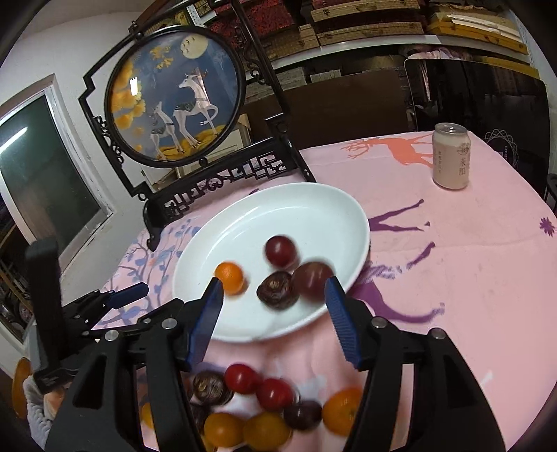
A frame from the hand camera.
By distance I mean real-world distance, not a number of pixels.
| the spot at pixel 188,300 ↔ the spot at pixel 438,150 distance | 39.2 cm |
| the spot at pixel 151,74 depth (from camera) | 28.7 cm |
| the spot at pixel 364,105 → the spot at pixel 286,90 length | 39.5 cm |
